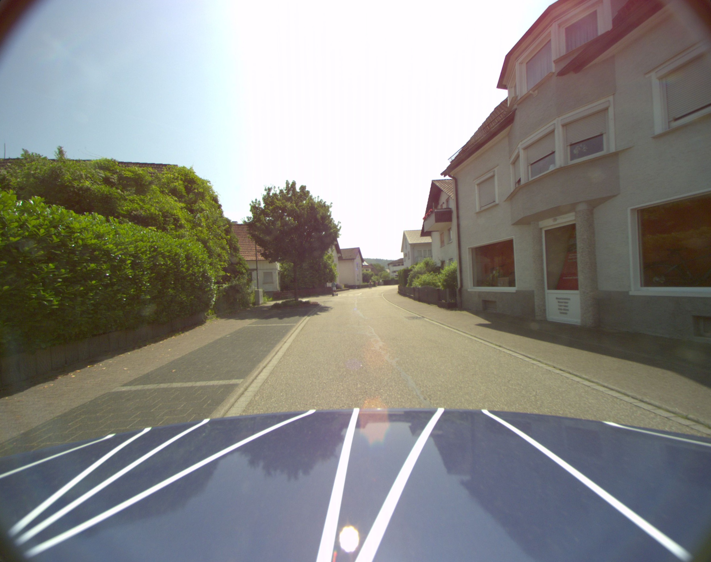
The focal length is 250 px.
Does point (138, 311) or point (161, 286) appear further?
point (161, 286)

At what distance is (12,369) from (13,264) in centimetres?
191

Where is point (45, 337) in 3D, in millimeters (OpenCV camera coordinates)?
(-5272, 910, 4230)

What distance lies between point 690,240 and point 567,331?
3093 mm

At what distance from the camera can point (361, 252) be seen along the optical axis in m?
61.1

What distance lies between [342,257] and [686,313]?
147 feet

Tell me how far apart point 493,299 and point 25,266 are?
1186 cm

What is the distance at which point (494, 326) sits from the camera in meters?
8.21

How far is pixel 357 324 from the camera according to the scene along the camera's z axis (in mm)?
9824

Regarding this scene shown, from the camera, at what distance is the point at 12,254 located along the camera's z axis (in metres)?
3.63

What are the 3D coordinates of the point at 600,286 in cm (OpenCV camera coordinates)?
(599, 8, 616)

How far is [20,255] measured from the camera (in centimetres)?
367

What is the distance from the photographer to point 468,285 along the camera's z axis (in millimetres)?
11273

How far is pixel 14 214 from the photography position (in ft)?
13.0

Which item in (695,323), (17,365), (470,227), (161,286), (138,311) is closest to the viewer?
(17,365)

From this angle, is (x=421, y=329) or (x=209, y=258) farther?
(x=209, y=258)

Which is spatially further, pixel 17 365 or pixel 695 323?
pixel 695 323

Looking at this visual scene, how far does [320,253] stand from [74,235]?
12.7m

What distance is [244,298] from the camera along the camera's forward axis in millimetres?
17130

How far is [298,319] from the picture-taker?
37.8 feet

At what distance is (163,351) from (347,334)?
4940mm

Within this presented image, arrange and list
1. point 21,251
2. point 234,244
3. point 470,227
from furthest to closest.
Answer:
point 234,244 > point 470,227 > point 21,251

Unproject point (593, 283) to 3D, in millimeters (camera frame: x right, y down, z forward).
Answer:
(5860, -4, 6177)
